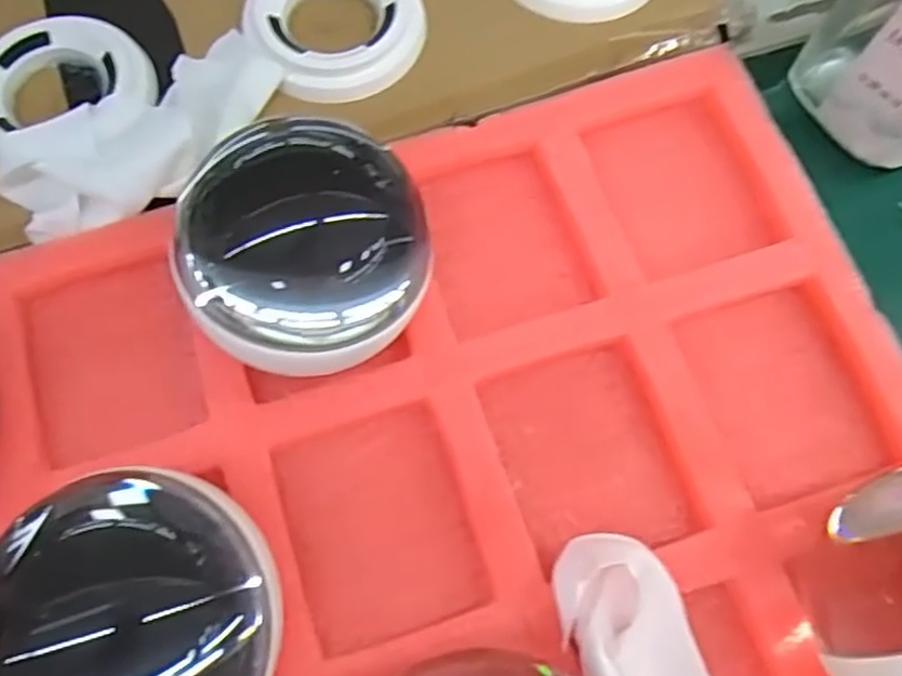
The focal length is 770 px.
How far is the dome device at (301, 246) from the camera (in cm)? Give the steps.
Endpoints: (170, 250), (431, 250)
Physical size ≈ 8.0 cm
Apparent size = 431 - 170 = 261 px
Depth = focal length × physical size / apparent size = 770 × 8.0 / 261 = 23.6 cm
